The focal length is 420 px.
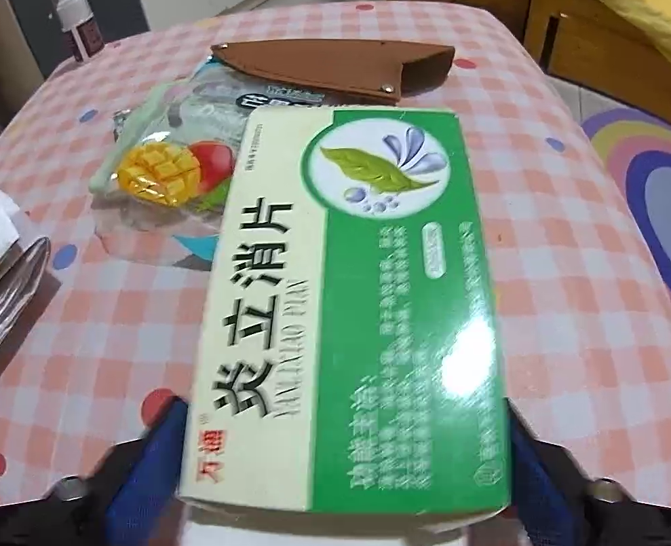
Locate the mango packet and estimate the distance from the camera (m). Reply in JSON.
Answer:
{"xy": [171, 159], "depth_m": 0.176}

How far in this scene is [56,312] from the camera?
0.503ft

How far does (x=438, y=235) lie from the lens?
0.391 ft

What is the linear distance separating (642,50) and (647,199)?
0.491 metres

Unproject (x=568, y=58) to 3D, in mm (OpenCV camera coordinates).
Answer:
(675, -635, 968)

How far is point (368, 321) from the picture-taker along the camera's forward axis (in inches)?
4.21

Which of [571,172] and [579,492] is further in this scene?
[571,172]

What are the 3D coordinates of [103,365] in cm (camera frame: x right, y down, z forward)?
(-8.8, 3.4, 13.8)

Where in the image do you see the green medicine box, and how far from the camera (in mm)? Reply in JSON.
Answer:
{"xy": [354, 295], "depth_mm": 111}

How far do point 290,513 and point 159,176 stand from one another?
0.147m

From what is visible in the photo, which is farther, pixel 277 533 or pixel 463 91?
pixel 463 91

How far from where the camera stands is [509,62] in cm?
25.4

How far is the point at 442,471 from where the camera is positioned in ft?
0.280

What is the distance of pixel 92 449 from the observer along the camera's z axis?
4.69 inches

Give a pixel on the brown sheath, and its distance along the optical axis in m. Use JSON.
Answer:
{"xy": [334, 67], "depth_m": 0.208}

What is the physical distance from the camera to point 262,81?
0.693ft

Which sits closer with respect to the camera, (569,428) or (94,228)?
(569,428)

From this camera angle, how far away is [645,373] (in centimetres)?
12.1

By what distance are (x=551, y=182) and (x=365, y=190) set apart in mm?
106

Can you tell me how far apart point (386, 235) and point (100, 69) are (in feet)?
1.094
